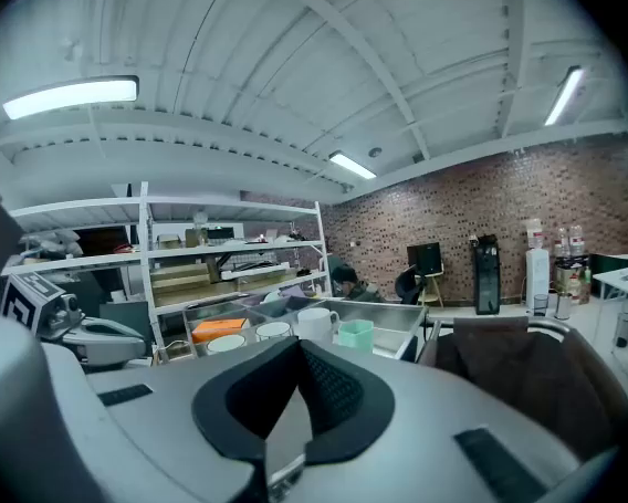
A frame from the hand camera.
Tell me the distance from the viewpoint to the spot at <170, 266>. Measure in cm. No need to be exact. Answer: 99
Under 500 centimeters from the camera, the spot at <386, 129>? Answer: Yes
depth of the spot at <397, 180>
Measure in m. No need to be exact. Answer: 3.05
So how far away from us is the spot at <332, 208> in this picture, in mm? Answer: 4211
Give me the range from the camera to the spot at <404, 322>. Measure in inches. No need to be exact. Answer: 16
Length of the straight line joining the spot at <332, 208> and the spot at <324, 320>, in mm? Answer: 4056
